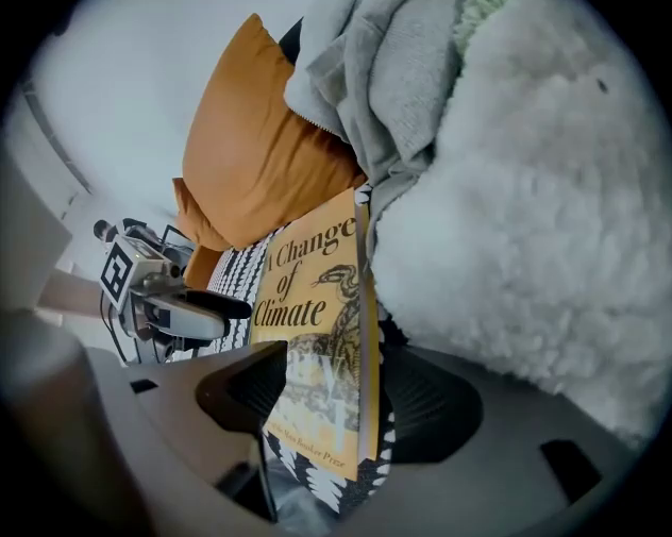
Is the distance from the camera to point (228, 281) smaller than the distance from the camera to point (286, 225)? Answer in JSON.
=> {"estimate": false}
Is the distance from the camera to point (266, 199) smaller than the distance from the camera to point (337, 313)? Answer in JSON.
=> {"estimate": false}
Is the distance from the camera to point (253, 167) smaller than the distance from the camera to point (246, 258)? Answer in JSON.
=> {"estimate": true}
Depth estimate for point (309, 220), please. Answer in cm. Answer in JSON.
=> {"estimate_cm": 14.8}
